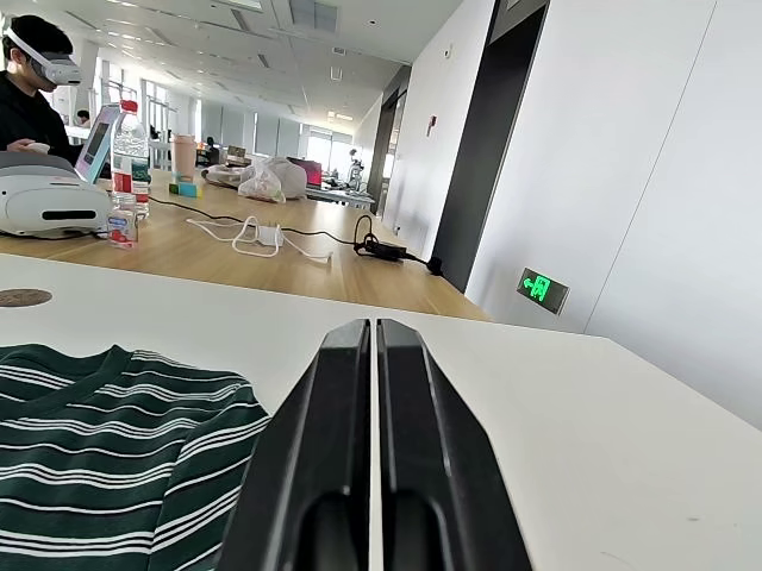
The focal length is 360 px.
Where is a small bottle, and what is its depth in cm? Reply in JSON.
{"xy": [123, 219], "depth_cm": 53.3}
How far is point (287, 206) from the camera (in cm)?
129.4
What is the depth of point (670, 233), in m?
1.030
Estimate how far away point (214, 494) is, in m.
0.185
